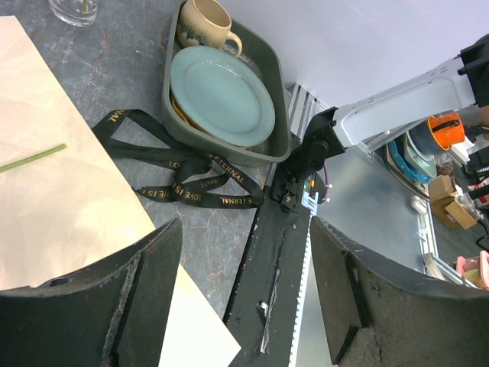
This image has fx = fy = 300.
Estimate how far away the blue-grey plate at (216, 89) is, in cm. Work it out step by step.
Real size ≈ 21.7 cm
Edge pixels: (173, 59), (270, 132)
Size in pixels = sqrt((270 - 173)^2 + (132 - 59)^2) = 121 px
Depth = focal length * real size / size in pixels = 300 * 21.7 / 121 = 53.8 cm
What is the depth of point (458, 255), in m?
2.703
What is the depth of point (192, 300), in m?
0.398
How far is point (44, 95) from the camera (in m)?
0.404
